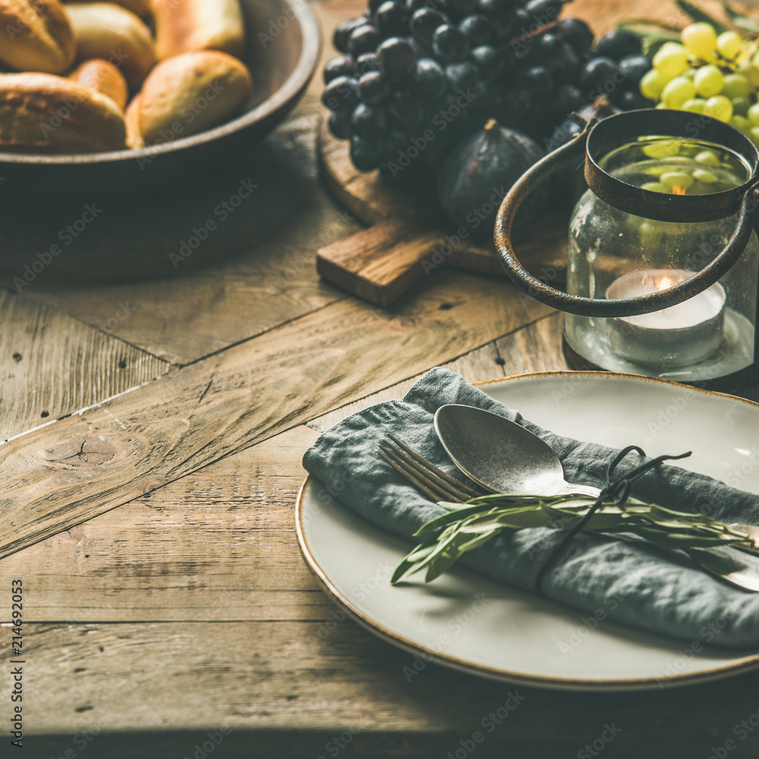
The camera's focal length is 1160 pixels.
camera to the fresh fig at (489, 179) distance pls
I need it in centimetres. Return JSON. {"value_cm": 64.0}
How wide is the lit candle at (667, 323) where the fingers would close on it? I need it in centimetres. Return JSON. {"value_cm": 5.4}
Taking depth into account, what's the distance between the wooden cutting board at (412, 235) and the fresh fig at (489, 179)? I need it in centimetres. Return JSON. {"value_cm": 5.5}
